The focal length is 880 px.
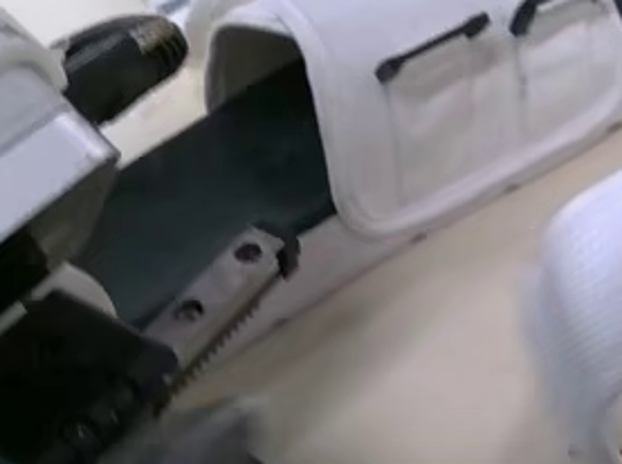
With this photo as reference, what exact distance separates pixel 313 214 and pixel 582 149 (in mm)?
80

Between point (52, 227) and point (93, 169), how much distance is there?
0.013 metres

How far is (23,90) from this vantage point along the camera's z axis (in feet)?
0.416

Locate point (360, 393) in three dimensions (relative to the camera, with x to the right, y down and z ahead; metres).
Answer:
(0.012, 0.040, 0.215)

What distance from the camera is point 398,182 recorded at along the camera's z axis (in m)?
0.229

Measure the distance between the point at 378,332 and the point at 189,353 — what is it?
0.074m

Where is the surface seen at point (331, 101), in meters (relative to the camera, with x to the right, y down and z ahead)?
(0.005, -0.032, 0.225)

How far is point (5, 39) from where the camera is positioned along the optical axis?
128 mm

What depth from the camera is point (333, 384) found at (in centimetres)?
22.0

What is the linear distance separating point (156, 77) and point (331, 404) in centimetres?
9.2

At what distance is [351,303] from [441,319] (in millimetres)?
26

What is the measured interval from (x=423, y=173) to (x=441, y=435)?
0.070m

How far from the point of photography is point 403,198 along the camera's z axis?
232 millimetres

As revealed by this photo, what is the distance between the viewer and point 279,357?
23.2 cm

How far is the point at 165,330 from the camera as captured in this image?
0.167 m

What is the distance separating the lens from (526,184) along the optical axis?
25.0 cm

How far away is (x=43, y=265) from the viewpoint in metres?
0.152

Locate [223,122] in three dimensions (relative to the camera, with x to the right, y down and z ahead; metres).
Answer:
(-0.026, -0.033, 0.279)
